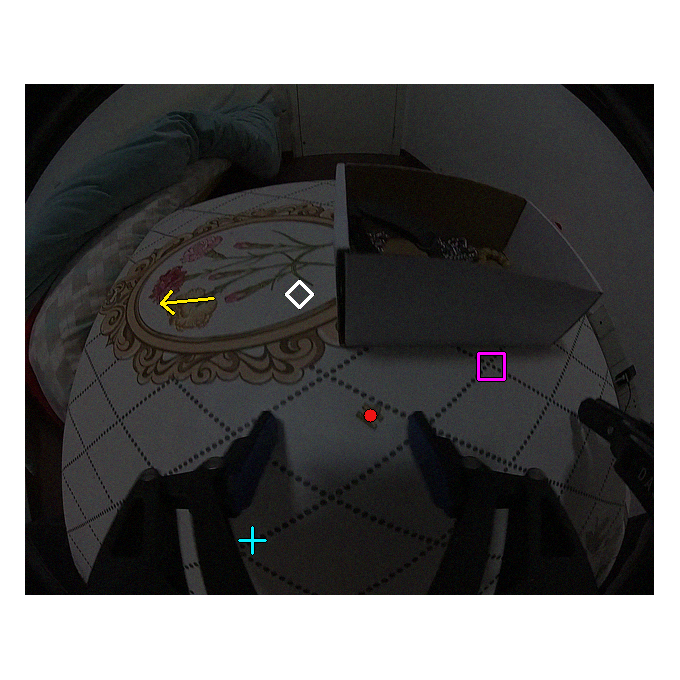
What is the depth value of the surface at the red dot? The surface at the red dot is at a depth of 0.127 m.
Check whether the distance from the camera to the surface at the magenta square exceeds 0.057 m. Yes
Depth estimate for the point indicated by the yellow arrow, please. In camera coordinates, the point indicated by the yellow arrow has a depth of 0.170 m.
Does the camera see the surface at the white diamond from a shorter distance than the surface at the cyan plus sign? No
